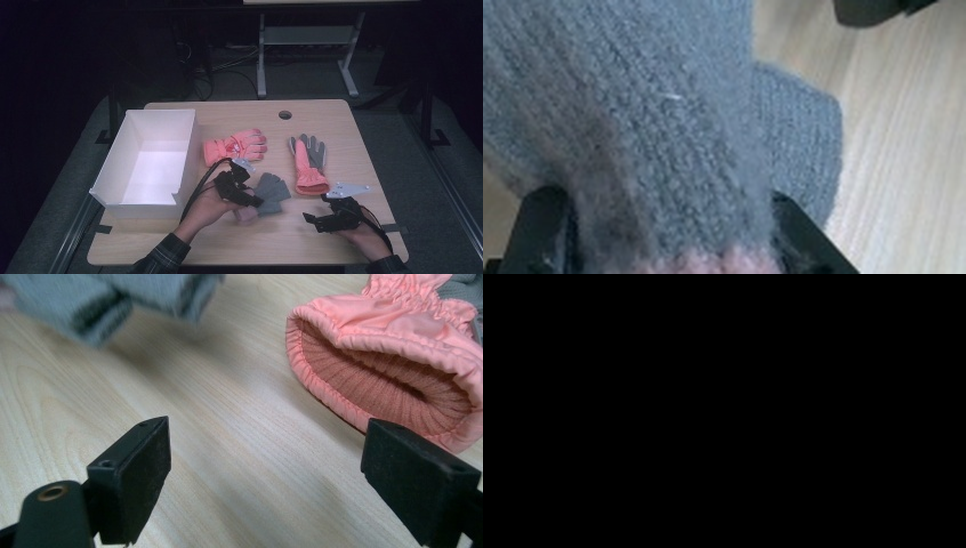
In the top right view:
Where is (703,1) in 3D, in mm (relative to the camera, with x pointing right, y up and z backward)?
(-5, 28, -123)

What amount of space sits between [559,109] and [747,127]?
0.031 metres

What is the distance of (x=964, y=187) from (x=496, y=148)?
21.3 centimetres

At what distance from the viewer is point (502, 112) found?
0.296ft

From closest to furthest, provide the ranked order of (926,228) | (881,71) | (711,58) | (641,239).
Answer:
(641,239) → (711,58) → (926,228) → (881,71)

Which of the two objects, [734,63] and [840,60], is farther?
[840,60]

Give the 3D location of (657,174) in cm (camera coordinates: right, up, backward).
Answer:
(-1.0, -0.5, -8.1)

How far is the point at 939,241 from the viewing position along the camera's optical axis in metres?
0.235

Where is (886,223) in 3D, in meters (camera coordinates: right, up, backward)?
(0.060, -0.033, -0.227)

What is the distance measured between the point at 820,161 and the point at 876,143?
0.437 ft

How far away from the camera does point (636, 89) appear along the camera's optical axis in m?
0.087

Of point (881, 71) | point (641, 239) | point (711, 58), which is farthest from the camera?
point (881, 71)

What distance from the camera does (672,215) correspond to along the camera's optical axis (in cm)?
7.9

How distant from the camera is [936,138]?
0.258 meters

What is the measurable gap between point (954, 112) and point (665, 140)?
213 millimetres

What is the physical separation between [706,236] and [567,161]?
0.027 meters

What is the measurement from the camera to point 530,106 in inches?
3.50

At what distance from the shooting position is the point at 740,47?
0.407 feet

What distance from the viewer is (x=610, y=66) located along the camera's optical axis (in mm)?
88

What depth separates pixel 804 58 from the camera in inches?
9.53

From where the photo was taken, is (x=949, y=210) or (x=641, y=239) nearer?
(x=641, y=239)

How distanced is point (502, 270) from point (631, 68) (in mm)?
37
